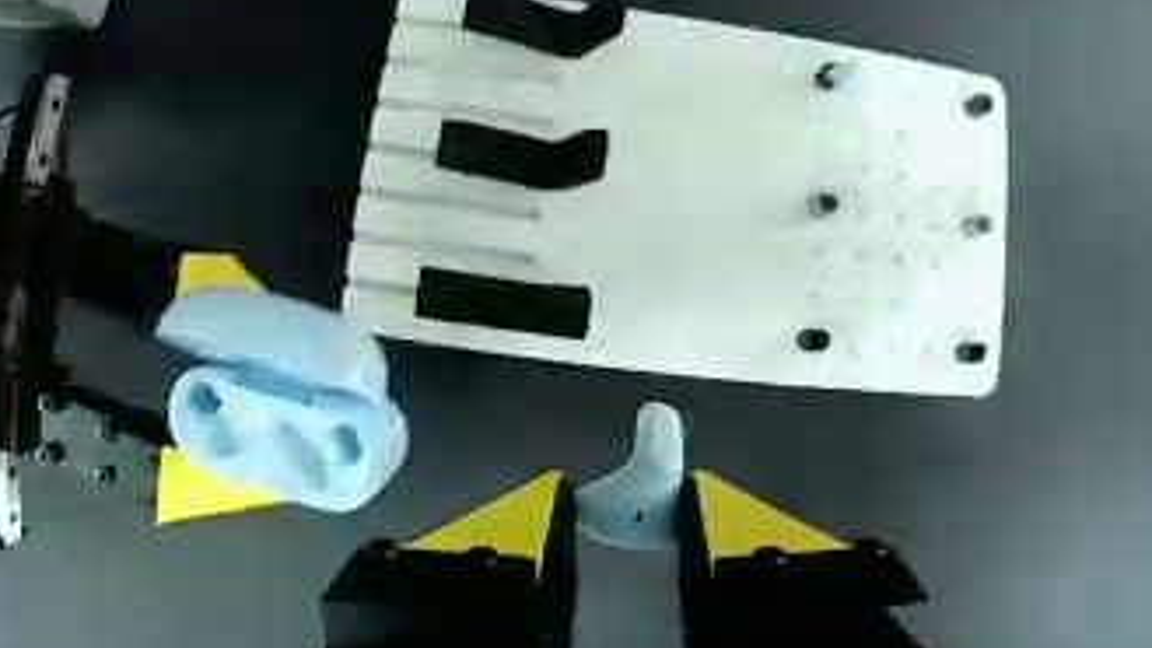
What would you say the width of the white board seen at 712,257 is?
15.6 cm

